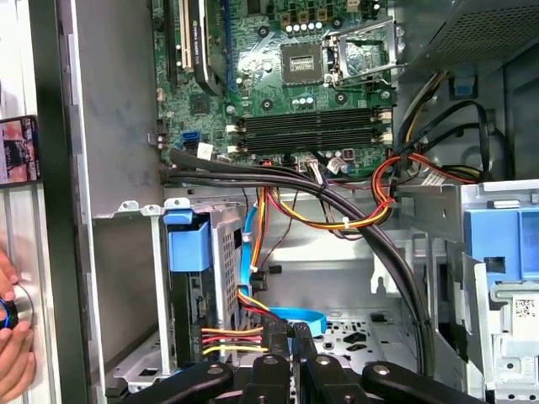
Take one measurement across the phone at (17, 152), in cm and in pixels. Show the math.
True size ≈ 7.7 cm
Opposite edges: (15, 118), (20, 183)
Apparent size = √((20 - 15)² + (183 - 118)²) = 65 px
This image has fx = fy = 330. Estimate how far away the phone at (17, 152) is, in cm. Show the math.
Depth = focal length · true size / apparent size = 330 · 7.7 / 65 = 39.1 cm
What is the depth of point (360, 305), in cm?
35.6
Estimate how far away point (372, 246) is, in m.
0.255
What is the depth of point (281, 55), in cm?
33.9
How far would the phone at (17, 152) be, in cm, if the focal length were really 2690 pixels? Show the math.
Depth = focal length · true size / apparent size = 2690 · 7.7 / 65 = 318.7 cm
